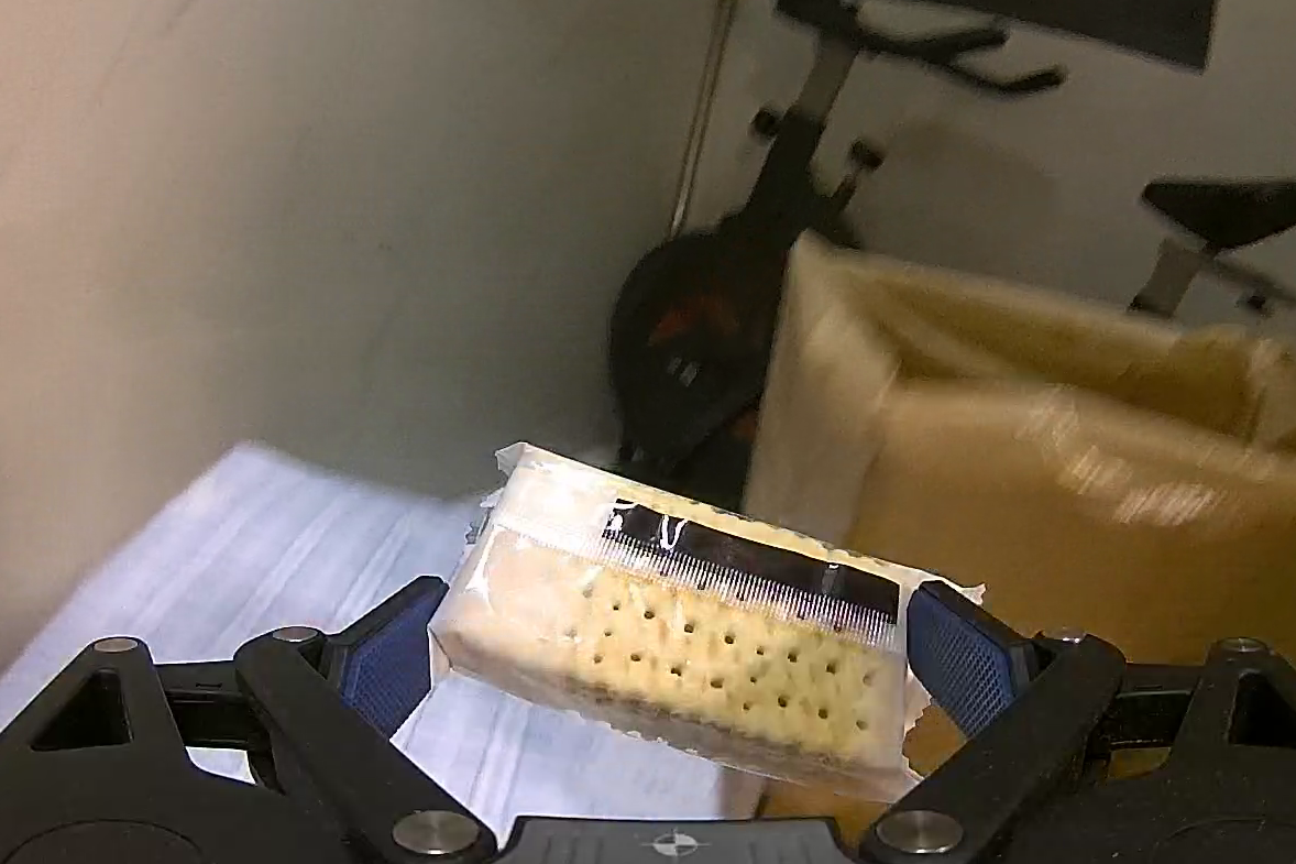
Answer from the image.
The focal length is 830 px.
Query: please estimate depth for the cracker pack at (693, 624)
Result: 5.3 inches
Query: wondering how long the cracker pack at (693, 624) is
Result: 3.1 inches
